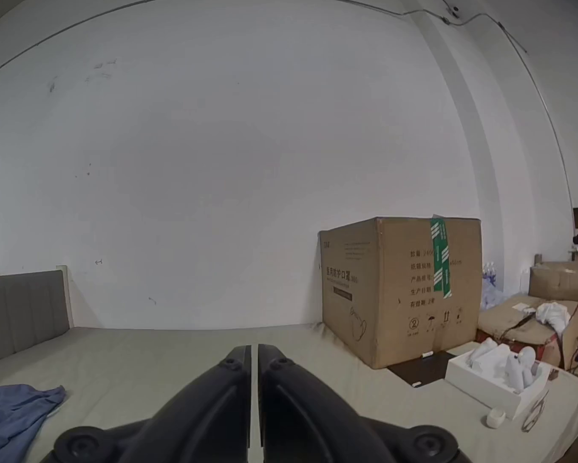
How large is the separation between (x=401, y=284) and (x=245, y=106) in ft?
4.07

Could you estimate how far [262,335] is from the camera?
1.07m

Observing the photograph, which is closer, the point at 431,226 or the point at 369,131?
the point at 431,226

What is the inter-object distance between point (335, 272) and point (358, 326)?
0.973 ft

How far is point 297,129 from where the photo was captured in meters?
1.35

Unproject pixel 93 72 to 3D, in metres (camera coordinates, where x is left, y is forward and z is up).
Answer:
(1.382, 1.130, 1.249)

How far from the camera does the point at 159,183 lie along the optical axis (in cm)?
117.7

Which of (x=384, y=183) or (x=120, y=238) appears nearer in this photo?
(x=120, y=238)

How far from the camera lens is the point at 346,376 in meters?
0.65

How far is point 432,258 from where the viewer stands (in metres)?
0.74

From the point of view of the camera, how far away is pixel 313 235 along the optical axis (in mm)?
1310

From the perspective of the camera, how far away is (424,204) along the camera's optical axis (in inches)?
57.34

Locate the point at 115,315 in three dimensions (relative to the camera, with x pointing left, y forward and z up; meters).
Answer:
(0.966, 1.057, -0.465)

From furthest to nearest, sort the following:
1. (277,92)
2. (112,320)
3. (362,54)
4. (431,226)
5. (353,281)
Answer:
(362,54)
(277,92)
(112,320)
(353,281)
(431,226)

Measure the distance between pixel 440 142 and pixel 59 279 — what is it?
2.69 m

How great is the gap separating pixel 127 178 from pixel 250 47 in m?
1.21

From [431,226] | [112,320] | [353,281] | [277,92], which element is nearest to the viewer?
[431,226]

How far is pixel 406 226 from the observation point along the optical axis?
0.74 m

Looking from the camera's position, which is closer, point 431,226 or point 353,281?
point 431,226

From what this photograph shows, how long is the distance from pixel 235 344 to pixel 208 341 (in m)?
0.14

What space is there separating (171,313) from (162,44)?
1.85 m

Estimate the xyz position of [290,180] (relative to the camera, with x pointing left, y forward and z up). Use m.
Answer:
(-0.014, 1.312, 0.281)

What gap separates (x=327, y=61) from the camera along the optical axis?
4.713ft
